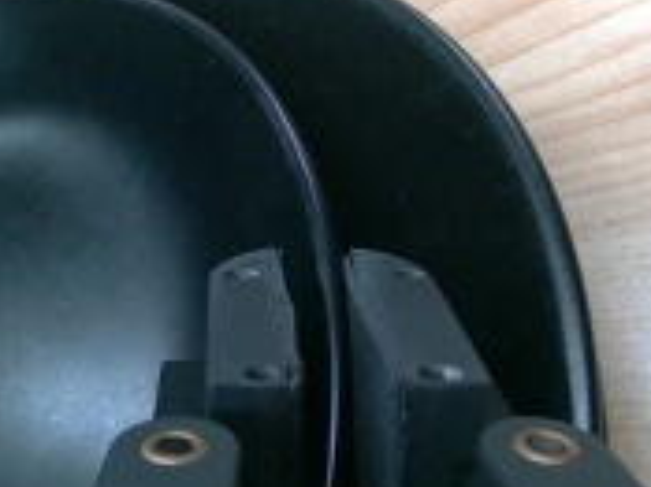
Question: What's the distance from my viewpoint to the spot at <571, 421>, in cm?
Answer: 8.6 centimetres

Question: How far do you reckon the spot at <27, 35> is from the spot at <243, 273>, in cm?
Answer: 11.8 centimetres

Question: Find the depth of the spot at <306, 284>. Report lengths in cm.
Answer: 10.8 centimetres

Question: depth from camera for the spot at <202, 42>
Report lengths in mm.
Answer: 150 millimetres

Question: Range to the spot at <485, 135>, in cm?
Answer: 10.6 centimetres

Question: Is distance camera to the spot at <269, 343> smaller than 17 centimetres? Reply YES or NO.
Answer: YES

